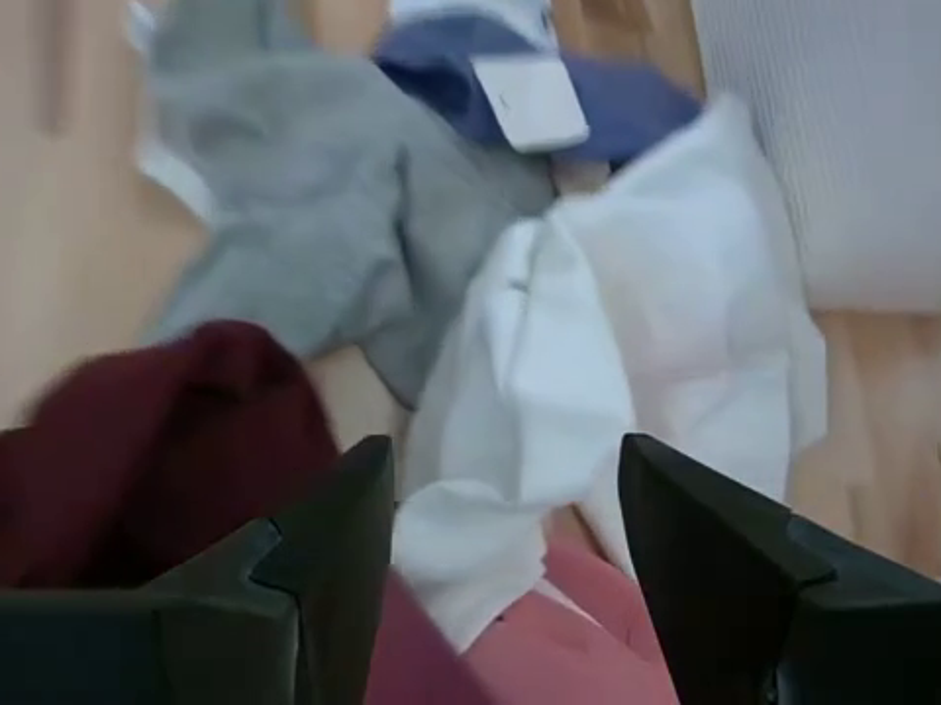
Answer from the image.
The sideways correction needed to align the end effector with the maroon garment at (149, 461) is 87 millimetres left.
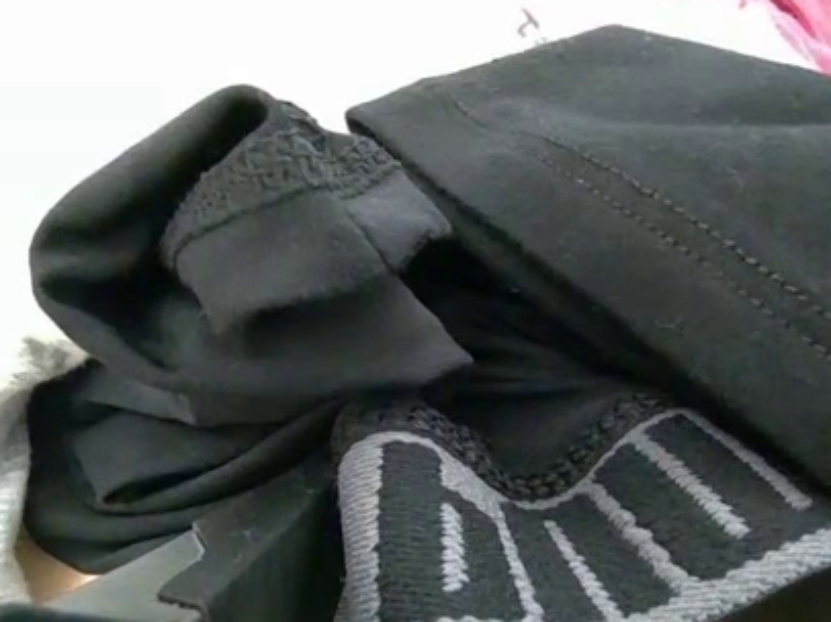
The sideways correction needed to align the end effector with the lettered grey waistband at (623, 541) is 8 millimetres right.
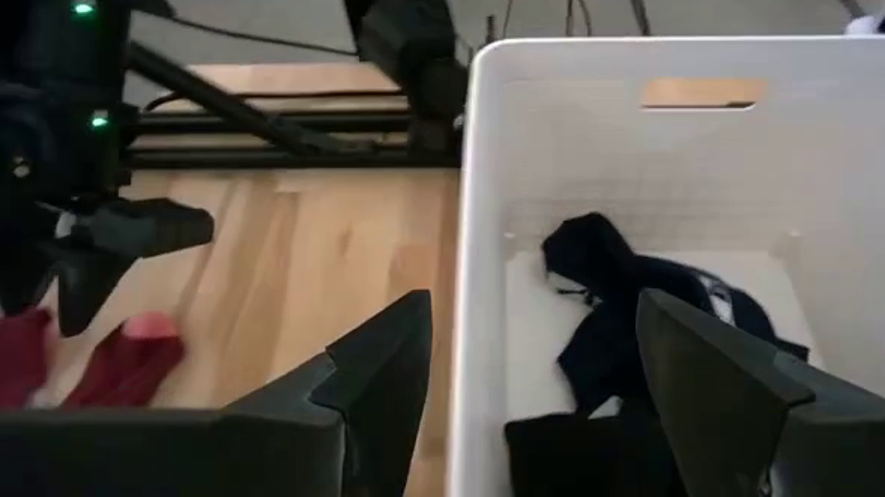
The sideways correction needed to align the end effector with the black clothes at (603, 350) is 76 millimetres right.
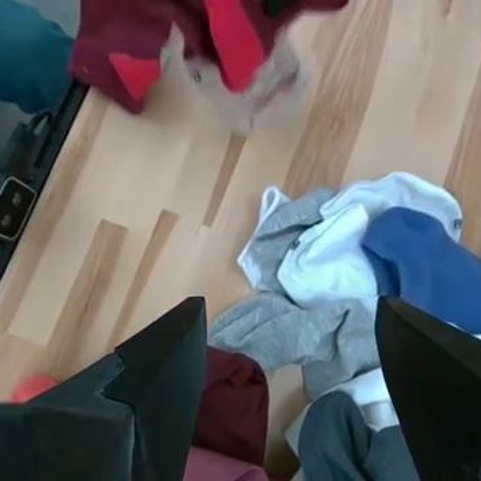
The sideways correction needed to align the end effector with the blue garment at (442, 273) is 136 millimetres right.
